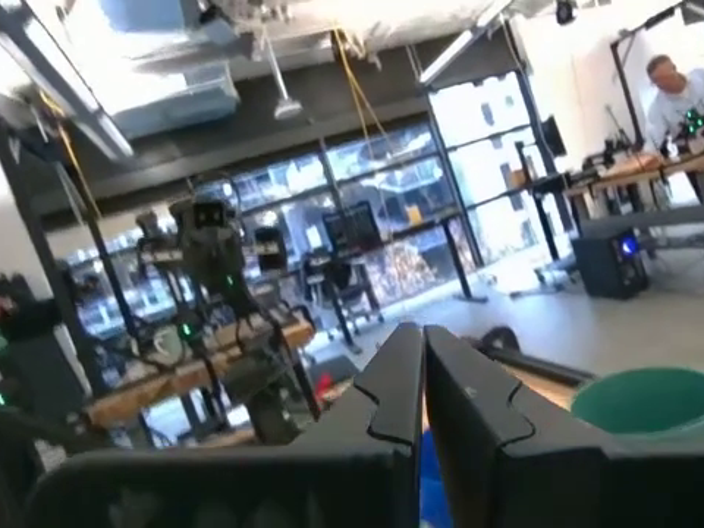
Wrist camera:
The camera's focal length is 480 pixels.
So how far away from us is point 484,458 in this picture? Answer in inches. Around 2.6 in
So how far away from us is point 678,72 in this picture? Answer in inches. Around 121.9 in
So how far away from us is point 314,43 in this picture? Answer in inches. Around 175.8 in
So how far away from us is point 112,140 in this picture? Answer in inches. Around 138.2 in
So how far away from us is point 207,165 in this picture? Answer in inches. Around 187.4 in
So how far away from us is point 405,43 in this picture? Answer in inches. Around 189.1 in
